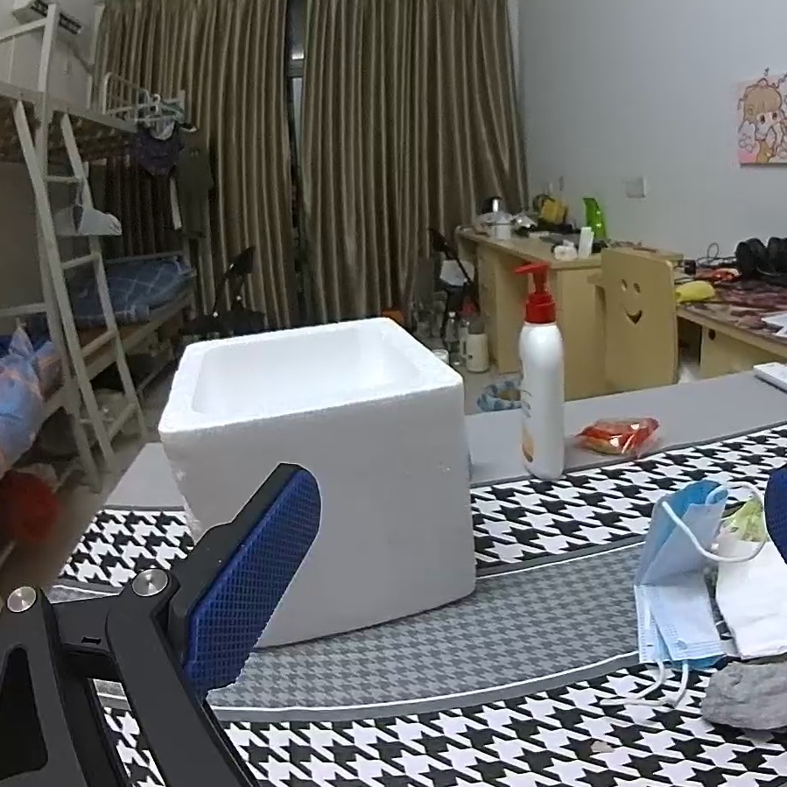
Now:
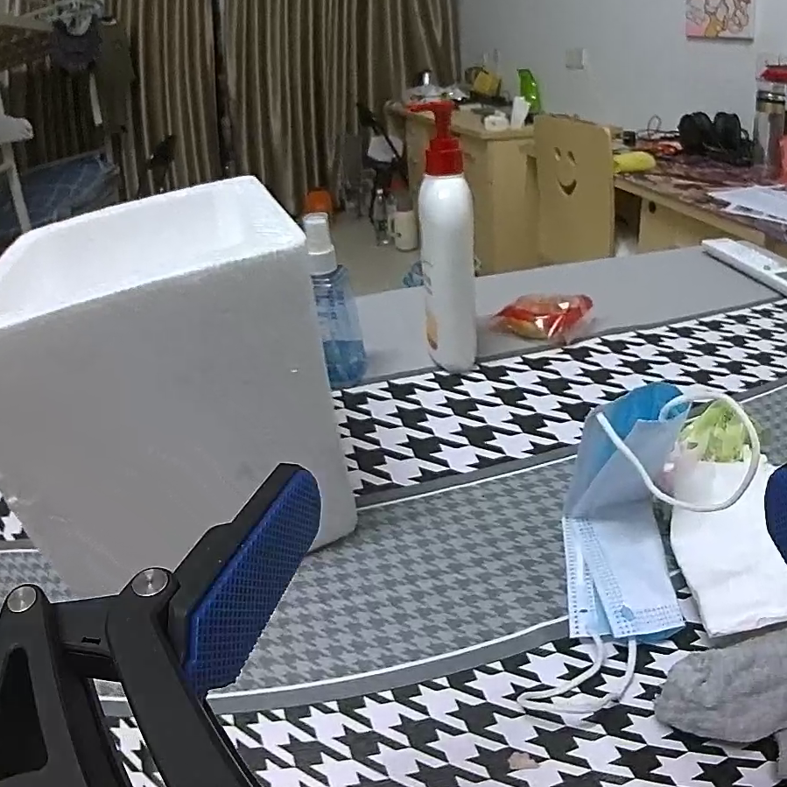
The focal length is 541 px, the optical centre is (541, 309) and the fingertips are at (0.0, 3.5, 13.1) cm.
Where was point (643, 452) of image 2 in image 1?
[695, 527]
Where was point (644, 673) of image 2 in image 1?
[693, 689]
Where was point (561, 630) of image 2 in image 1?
[632, 660]
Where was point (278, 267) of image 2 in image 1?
[444, 399]
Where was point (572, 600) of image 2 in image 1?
[641, 640]
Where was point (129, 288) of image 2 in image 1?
[333, 406]
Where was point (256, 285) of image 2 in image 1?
[424, 410]
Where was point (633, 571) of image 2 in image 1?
[687, 618]
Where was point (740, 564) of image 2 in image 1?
[767, 611]
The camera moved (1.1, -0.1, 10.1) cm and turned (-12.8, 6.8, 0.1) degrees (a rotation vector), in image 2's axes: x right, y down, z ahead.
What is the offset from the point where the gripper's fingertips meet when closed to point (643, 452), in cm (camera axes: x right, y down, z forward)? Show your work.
In image 1: (695, 527)
Lens distortion: too large to triangulate
Depth by eye ≈ 22.9 cm
Right of the camera ≈ 4.5 cm
Down from the camera ≈ 6.3 cm
From the fingertips = (right, down, depth) - fingertips = (4.5, 6.3, 22.9) - (0.0, 3.5, 13.1) = (4.5, 2.8, 9.8) cm
If I closed now, would that point be between the fingertips? no
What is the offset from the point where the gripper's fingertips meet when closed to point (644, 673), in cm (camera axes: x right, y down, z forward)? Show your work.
In image 1: (693, 689)
Lens distortion: too large to triangulate
Depth by eye ≈ 19.0 cm
Right of the camera ≈ 4.4 cm
Down from the camera ≈ 15.6 cm
From the fingertips = (right, down, depth) - fingertips = (4.4, 15.6, 19.0) - (0.0, 3.5, 13.1) = (4.4, 12.1, 5.9) cm
If I closed now, would that point be between the fingertips? no
